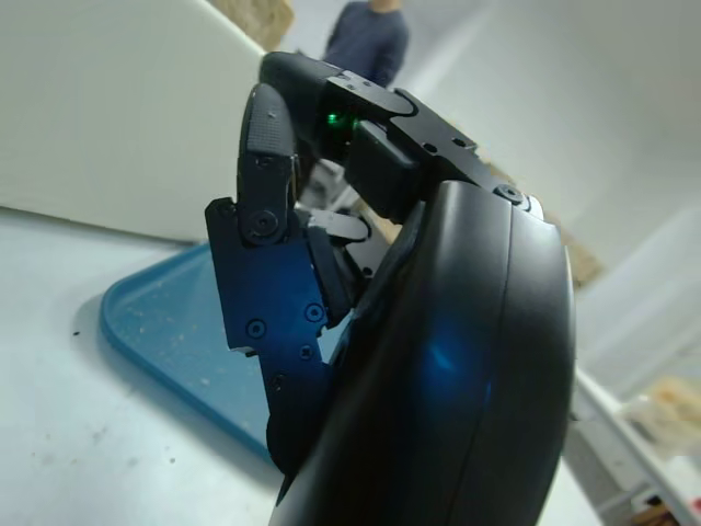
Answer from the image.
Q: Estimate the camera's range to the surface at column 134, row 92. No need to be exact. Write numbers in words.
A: Eighteen centimetres.
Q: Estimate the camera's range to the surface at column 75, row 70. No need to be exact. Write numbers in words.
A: Sixteen centimetres.
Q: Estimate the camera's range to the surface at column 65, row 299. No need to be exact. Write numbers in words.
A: Eighteen centimetres.
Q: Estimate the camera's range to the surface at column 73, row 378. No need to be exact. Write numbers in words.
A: Fifteen centimetres.
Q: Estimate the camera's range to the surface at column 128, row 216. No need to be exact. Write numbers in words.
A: Twenty-three centimetres.
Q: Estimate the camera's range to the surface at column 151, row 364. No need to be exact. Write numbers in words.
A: Seventeen centimetres.
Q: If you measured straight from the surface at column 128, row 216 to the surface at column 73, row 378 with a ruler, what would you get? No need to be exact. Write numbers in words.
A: Twelve centimetres.
